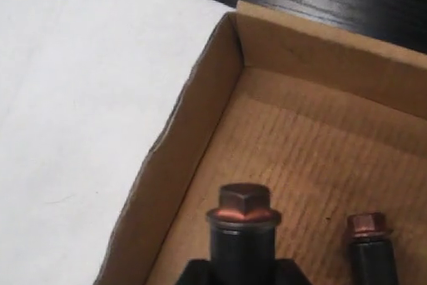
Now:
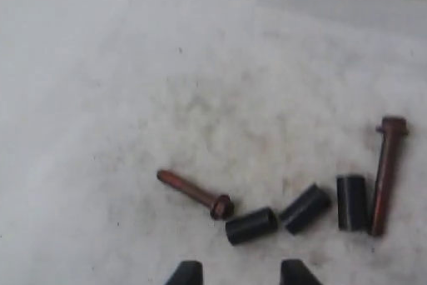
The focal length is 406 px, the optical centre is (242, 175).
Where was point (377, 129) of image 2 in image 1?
out of view
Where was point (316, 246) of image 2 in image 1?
out of view
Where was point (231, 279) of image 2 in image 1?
out of view
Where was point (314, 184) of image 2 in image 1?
out of view
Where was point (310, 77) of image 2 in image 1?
out of view
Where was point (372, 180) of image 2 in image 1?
out of view
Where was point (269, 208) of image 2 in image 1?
out of view
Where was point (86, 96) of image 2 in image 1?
out of view
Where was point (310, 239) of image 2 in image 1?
out of view
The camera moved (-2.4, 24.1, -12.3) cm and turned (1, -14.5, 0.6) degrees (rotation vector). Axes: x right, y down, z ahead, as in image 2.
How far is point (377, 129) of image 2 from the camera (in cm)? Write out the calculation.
Same point in image 1: out of view, so can't triangulate
Depth by eye ≈ 26.3 cm
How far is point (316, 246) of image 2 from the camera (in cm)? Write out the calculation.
Same point in image 1: out of view, so can't triangulate
Depth by eye ≈ 27.7 cm
